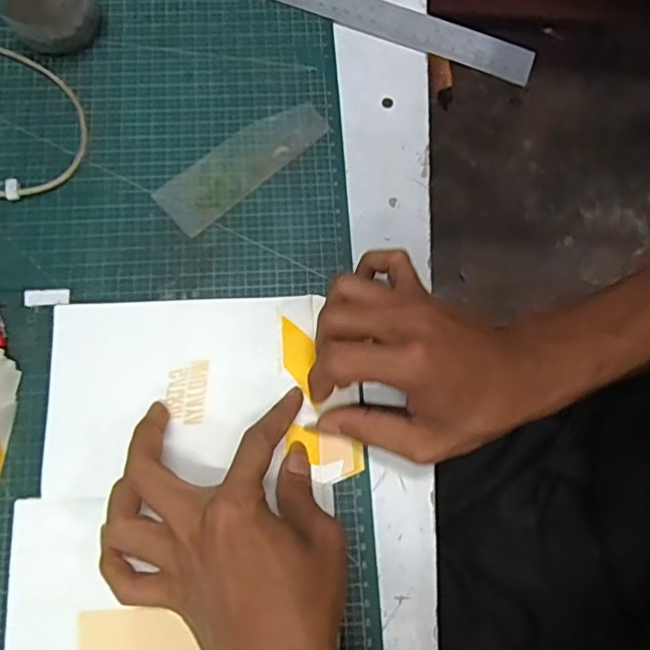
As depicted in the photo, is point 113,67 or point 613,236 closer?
point 113,67

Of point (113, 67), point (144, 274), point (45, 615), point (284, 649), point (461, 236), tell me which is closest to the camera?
point (284, 649)

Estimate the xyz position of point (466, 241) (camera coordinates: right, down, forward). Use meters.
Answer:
(0.270, -0.160, 1.095)

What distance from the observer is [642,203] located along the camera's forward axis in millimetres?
1131

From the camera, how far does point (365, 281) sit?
0.329 meters

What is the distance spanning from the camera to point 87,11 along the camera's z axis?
392mm

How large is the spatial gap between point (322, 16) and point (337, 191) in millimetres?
141

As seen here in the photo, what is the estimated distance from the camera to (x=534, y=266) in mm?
1096

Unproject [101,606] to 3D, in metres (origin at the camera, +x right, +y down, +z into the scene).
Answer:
(-0.122, 0.154, 0.318)

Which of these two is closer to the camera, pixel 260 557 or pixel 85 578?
pixel 260 557

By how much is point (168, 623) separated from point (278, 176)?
27.9 centimetres

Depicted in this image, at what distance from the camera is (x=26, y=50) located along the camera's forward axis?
0.405 m

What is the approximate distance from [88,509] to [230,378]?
0.354 ft

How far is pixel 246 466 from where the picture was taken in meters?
0.294

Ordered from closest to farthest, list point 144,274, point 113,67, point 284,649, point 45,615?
point 284,649
point 45,615
point 144,274
point 113,67

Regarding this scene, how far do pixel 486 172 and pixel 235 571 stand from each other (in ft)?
3.374

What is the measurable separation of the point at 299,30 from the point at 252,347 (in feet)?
0.783

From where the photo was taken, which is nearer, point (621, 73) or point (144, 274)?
point (144, 274)

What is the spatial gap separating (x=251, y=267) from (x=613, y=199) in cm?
100.2

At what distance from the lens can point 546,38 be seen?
1.161 meters

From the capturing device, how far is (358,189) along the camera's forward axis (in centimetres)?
39.1

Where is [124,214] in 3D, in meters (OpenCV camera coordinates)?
(-0.132, -0.073, 0.379)

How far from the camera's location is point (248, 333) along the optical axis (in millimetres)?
357
